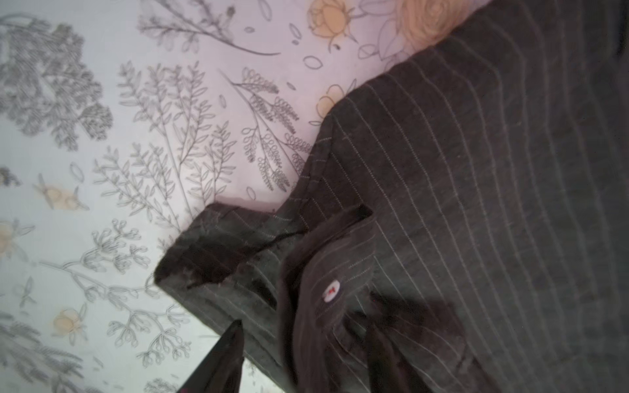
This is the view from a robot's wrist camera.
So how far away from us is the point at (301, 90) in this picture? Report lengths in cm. 11.6 centimetres.
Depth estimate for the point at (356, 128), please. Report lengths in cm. 11.7 centimetres.
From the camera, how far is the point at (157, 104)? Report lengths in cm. 11.0 centimetres.
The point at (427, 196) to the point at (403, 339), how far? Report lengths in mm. 84 millimetres.
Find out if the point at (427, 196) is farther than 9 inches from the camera Nope.
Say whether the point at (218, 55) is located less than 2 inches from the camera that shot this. Nope.
